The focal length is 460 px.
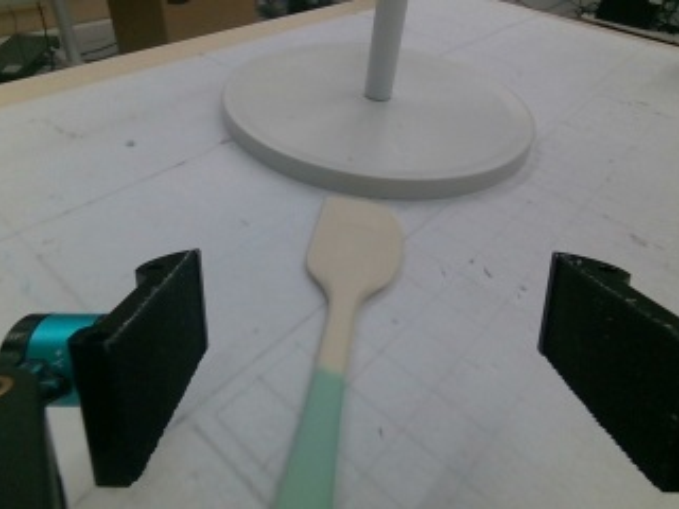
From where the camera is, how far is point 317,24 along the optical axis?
1.506ft

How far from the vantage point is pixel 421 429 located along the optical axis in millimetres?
152

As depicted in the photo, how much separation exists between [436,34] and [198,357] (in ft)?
1.491

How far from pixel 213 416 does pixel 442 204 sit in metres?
0.160

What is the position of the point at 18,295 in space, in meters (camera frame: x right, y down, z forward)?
(-0.127, 0.016, 0.177)

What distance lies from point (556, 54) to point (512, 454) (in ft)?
1.415

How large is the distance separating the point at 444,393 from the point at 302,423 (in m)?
0.051

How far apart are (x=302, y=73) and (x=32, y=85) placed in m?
0.187

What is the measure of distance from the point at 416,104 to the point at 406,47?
14.9cm

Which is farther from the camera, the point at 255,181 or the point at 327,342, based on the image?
the point at 255,181

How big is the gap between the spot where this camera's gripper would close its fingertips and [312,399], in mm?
62

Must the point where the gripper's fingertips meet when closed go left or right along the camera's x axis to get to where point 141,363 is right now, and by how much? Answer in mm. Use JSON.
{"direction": "left", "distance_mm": 40}

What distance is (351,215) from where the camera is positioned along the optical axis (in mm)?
231

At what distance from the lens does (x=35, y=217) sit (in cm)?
21.2

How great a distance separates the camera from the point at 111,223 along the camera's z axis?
0.214m

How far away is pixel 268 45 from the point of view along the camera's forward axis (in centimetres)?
40.5

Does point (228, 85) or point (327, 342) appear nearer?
point (327, 342)

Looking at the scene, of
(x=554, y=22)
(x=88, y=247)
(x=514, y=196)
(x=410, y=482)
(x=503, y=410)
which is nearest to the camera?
(x=410, y=482)

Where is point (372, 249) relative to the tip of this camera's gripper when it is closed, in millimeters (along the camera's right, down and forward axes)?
(8, -10, 100)

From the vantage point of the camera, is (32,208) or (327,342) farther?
(32,208)

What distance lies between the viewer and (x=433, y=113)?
304mm

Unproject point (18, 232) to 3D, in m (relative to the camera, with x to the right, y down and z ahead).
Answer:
(-0.146, -0.010, 0.204)

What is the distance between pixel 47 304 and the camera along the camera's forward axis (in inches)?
6.92

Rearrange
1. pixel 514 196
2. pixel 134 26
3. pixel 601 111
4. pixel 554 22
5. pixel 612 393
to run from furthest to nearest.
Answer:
1. pixel 134 26
2. pixel 554 22
3. pixel 601 111
4. pixel 514 196
5. pixel 612 393

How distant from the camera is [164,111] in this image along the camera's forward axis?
29.9 centimetres

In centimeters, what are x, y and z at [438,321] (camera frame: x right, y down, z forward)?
(4.0, 2.7, 18.7)

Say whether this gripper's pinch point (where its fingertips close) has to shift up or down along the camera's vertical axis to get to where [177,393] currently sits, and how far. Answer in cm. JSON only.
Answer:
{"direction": "down", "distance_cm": 2.0}
